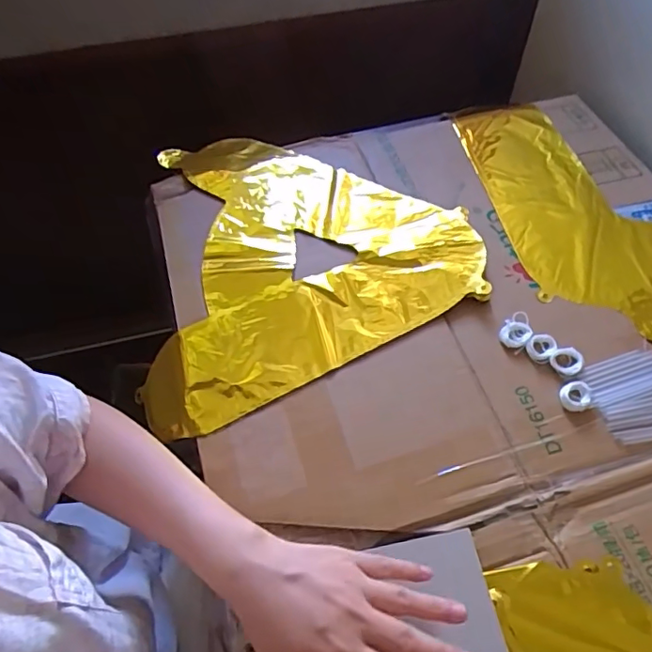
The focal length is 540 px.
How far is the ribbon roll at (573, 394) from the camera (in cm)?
46.7
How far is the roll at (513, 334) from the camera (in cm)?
50.4
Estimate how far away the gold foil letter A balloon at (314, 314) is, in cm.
57.6
